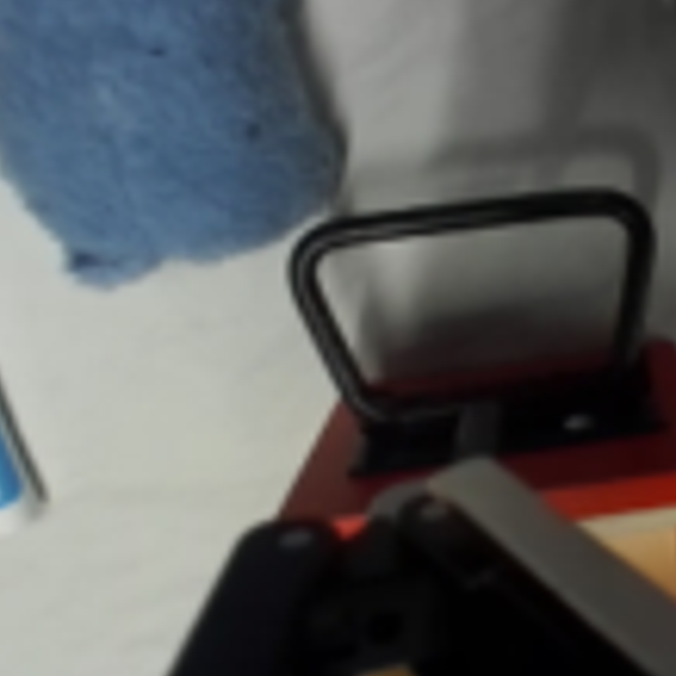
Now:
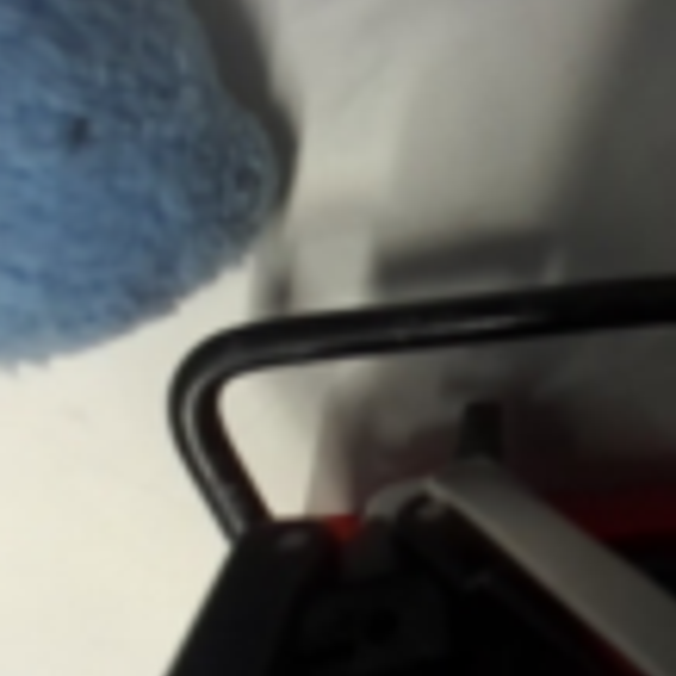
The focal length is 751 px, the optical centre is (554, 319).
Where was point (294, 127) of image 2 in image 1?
[346, 132]
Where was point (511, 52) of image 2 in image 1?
[474, 87]
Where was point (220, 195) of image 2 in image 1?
[314, 169]
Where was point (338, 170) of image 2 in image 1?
[372, 160]
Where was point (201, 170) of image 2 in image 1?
[306, 154]
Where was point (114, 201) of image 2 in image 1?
[266, 168]
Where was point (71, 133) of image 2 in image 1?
[249, 131]
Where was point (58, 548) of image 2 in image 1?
[175, 431]
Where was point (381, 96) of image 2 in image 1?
[398, 115]
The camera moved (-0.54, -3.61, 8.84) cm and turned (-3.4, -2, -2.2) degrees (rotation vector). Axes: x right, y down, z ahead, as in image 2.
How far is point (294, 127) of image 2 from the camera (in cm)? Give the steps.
Same point in image 1: (346, 132)
Lens distortion: small
Without the rotation = (346, 132) rotated by (3.4, 2, 2.2) degrees = (379, 78)
Shift in x = 379 - 294 = 85 px
Pixels from centre = 379 - 554 = -175 px
Depth = (focal length · move right - pixels from centre · move ahead) / shift = (751 · (-0.54) - (-175) · 8.84) / 85 = (-405.54 - (-1547)) / 85 = 1141.46 / 85 = 13.4 cm
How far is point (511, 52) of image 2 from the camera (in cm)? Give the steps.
Same point in image 1: (474, 87)
Lens distortion: small
Without the rotation = (474, 87) rotated by (3.4, 2, 2.2) degrees = (509, 36)
Shift in y = 36 - 52 = -16 px
Pixels from centre = 36 - 319 = -283 px
Depth = (focal length · move down - pixels from centre · move ahead) / shift = (751 · (-3.61) - (-283) · 8.84) / (-16) = (-2711.11 - (-2501.72)) / (-16) = -209.39 / (-16) = 13.1 cm
